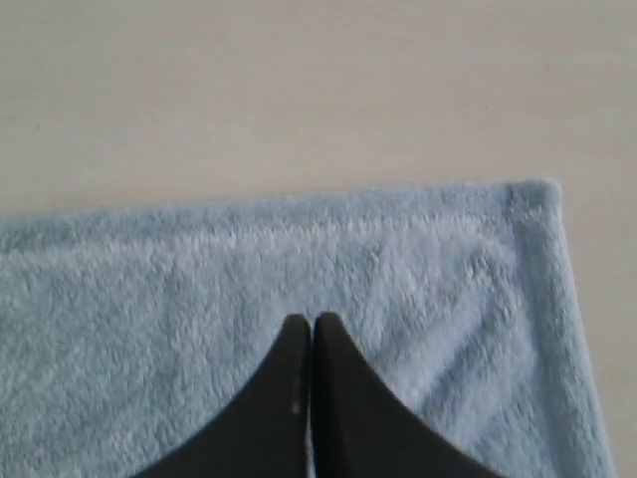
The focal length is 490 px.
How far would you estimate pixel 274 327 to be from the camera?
0.700 feet

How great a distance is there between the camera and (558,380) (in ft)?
0.68

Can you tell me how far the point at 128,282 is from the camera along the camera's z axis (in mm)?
218

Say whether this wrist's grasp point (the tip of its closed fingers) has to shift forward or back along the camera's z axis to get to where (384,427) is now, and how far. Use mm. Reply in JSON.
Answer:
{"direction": "back", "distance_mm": 49}

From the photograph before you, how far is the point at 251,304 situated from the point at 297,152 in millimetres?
82

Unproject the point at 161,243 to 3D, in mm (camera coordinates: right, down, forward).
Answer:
(-72, 12, 228)

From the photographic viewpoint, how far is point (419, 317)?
8.51 inches

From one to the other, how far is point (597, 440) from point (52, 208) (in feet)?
0.85

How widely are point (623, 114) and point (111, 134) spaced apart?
0.904 ft

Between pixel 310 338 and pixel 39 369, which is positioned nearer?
pixel 310 338

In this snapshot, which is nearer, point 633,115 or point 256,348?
point 256,348

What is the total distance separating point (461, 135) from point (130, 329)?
188mm

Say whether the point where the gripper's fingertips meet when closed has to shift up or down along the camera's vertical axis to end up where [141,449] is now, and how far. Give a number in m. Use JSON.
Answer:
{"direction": "down", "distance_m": 0.058}

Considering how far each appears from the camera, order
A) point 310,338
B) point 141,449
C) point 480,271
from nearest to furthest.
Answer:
point 310,338, point 141,449, point 480,271

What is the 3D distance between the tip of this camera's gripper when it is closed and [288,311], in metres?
0.10

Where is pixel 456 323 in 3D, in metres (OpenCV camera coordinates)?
(0.061, 0.046, 0.216)

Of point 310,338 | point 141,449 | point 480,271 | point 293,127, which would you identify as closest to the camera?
point 310,338

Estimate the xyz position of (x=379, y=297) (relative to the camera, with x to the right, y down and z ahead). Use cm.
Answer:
(2.8, 3.5, 22.0)

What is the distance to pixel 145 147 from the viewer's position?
0.824 ft

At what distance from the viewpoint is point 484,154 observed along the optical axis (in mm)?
258

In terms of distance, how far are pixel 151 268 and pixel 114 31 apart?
150 millimetres

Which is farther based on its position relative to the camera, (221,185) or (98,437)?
(221,185)

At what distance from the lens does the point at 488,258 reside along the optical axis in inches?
9.03

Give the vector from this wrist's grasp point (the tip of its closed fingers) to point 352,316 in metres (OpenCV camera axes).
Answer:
(0.016, 0.011, 0.095)

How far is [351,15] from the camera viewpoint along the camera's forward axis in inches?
11.67

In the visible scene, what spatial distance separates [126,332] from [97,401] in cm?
2.8

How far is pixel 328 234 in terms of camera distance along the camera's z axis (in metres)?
0.23
